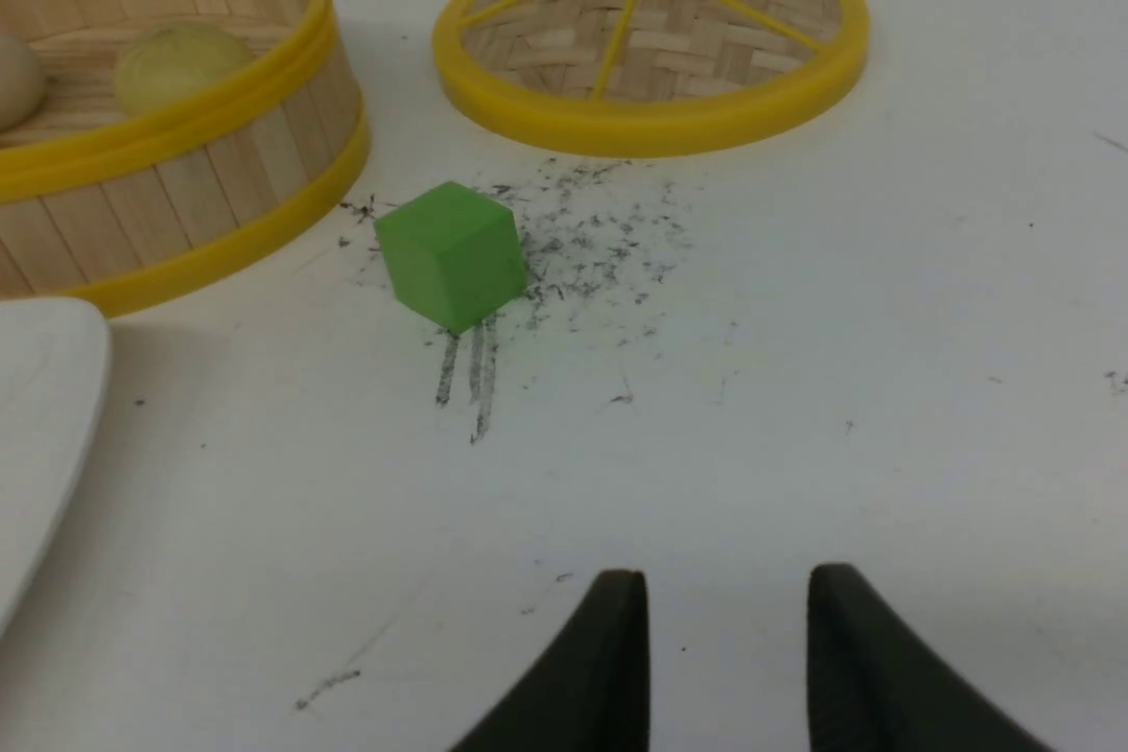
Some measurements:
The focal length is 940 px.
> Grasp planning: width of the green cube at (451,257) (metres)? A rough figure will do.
about 0.05 m
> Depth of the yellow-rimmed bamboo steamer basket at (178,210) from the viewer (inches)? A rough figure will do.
about 13 in
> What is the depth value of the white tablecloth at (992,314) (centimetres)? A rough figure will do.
about 33 cm
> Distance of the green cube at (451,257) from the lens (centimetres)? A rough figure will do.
about 31 cm
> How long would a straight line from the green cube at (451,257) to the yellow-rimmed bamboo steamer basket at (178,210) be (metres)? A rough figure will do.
about 0.11 m
